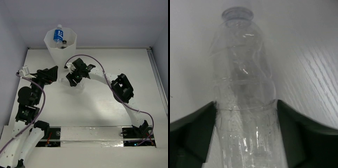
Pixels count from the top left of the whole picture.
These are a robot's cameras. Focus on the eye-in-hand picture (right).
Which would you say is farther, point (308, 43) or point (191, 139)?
point (308, 43)

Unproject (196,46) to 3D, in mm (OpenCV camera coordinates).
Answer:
(-75, -49, 179)

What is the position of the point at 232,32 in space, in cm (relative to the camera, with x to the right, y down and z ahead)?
(-2.4, -5.8, 15.5)

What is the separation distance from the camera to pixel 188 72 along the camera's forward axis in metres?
0.186

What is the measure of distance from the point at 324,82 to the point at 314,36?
0.175ft

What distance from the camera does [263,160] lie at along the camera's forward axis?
6.55 inches

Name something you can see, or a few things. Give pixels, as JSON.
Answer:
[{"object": "clear bottle", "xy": [244, 84]}]

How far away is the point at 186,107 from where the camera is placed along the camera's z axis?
7.70 inches

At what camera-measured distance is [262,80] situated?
0.155 metres

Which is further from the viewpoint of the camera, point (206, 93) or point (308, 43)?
point (206, 93)

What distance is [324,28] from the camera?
0.495ft

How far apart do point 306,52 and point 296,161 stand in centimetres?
11.7

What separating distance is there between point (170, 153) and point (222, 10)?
0.520ft

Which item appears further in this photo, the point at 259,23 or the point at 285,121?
the point at 259,23

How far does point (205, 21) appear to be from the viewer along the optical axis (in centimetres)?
17.1

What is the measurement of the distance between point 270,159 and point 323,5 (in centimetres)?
18.6

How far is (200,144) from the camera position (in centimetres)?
9.7

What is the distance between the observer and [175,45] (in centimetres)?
18.3
